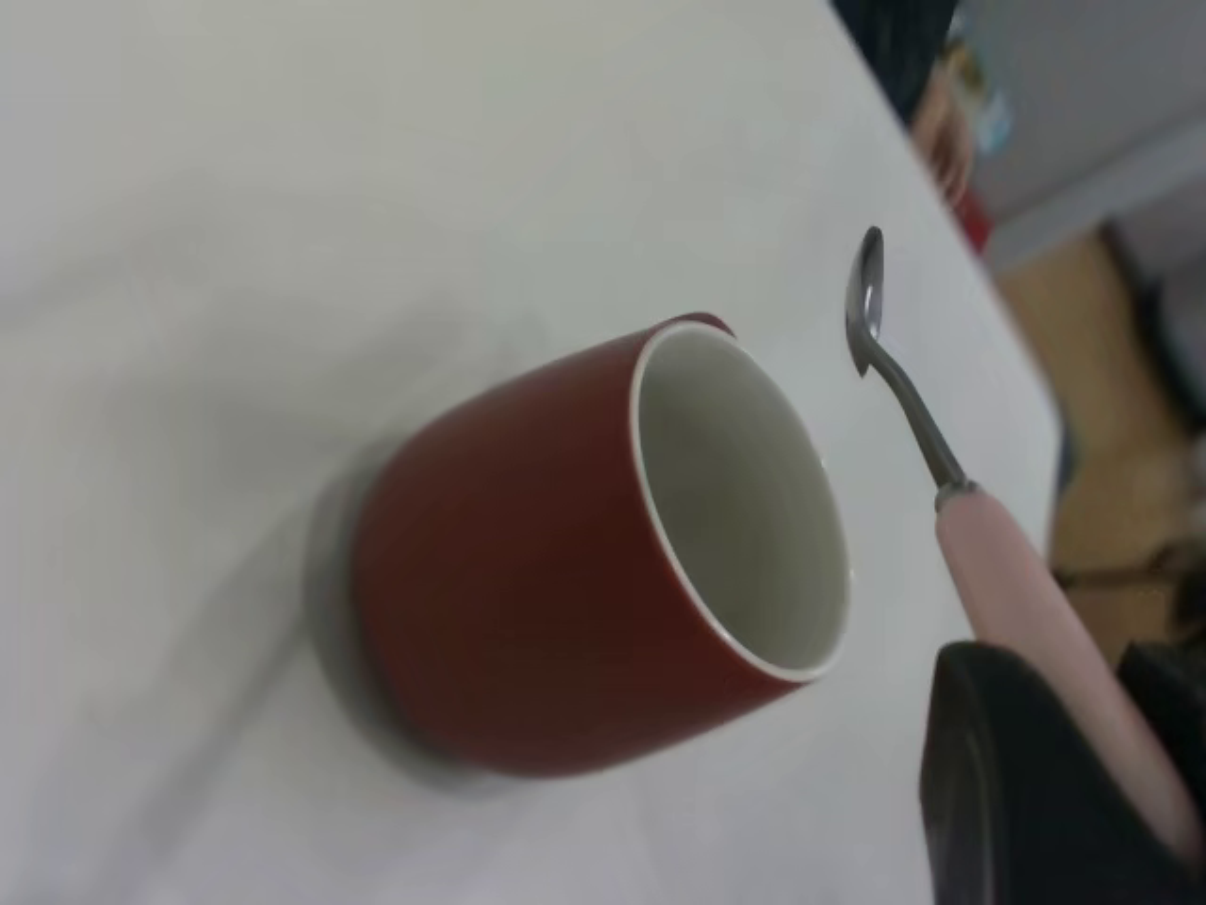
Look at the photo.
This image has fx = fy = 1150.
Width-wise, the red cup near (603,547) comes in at 11.3cm.
